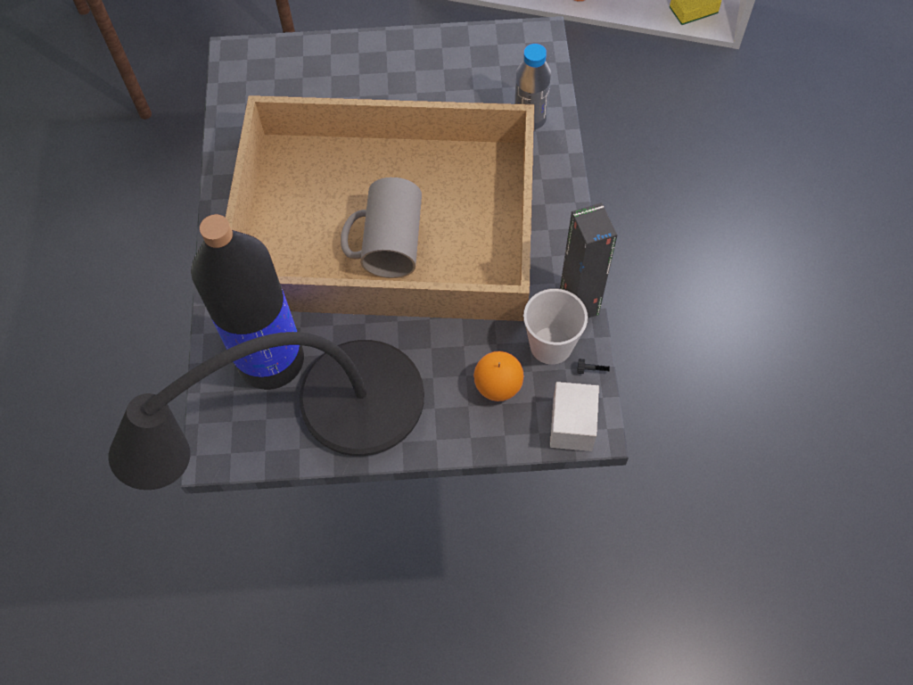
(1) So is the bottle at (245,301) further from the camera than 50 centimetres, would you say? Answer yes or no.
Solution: Yes.
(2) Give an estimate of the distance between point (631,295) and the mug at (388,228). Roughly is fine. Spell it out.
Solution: Eighty-nine centimetres.
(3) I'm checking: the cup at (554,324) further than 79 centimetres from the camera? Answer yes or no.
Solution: Yes.
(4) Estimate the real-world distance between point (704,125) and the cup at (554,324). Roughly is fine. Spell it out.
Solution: One hundred fifteen centimetres.
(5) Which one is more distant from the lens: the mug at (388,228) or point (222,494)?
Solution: Point (222,494).
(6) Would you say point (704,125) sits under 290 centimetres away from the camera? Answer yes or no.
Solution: Yes.
